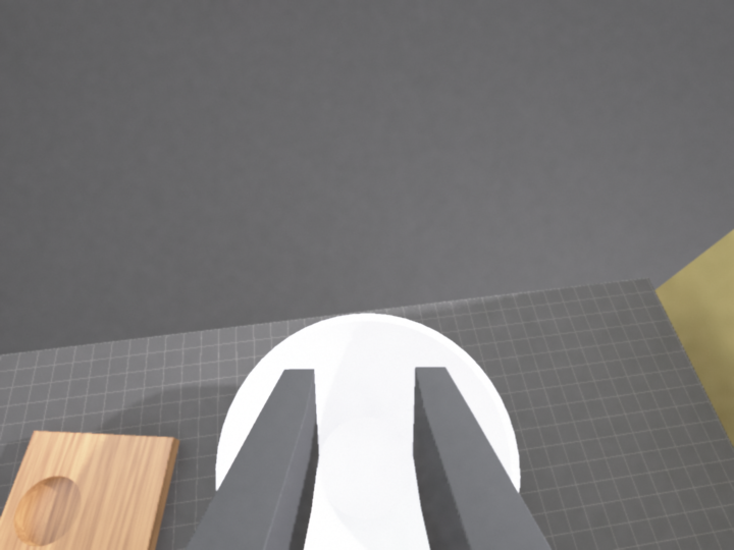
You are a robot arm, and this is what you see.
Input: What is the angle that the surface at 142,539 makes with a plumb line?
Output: around 90°
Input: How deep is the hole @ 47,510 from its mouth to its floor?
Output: around 0.3 inches
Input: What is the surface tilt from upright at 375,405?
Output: around 42°
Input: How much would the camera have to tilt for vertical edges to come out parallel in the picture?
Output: around 61°
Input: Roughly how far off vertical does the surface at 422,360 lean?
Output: around 31°
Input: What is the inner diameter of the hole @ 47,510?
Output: around 1.6 inches
